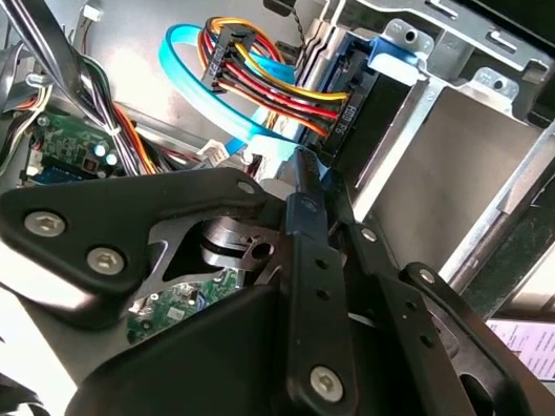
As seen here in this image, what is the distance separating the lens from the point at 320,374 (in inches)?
2.57

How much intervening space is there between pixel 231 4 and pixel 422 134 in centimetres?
15.5

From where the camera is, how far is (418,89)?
14.6cm

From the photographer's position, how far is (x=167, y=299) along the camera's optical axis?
1.172 feet

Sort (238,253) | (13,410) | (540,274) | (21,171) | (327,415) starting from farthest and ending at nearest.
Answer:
(540,274), (13,410), (21,171), (238,253), (327,415)

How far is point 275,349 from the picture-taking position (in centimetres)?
7.3

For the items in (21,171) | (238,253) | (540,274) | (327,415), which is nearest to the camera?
(327,415)

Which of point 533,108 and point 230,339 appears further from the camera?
point 533,108

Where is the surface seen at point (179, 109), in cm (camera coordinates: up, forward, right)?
(7.2, 30.5, -7.1)

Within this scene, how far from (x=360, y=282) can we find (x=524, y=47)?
0.089m

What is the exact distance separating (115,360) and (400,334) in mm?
53

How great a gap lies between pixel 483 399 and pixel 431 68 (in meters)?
0.102

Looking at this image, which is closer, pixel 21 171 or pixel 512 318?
pixel 21 171

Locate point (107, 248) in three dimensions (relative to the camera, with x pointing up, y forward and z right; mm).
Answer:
(-7, 74, -30)

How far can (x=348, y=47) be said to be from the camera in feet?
0.495

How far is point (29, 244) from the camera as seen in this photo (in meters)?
0.067

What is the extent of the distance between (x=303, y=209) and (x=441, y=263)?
0.394ft

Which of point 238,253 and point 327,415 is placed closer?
point 327,415

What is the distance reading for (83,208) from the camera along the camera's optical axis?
7.9 cm

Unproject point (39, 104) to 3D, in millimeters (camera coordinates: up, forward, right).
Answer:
(66, 266, -152)

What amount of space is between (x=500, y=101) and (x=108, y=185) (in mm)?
133

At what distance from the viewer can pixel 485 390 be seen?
0.315 feet

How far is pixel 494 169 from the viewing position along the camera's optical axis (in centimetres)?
18.7
